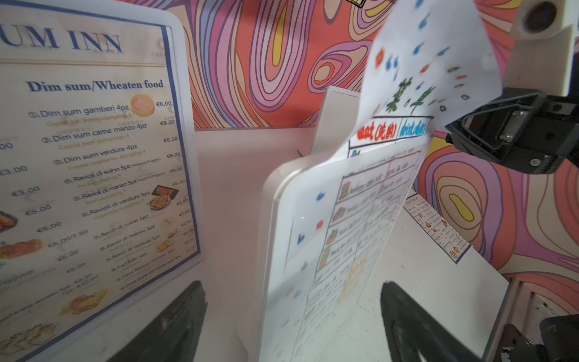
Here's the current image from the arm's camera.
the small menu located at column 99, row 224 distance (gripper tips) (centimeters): 20.7
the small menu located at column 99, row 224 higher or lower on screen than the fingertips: higher
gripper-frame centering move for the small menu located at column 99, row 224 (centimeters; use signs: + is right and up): -18.3, -3.6
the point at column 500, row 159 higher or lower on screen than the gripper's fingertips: higher
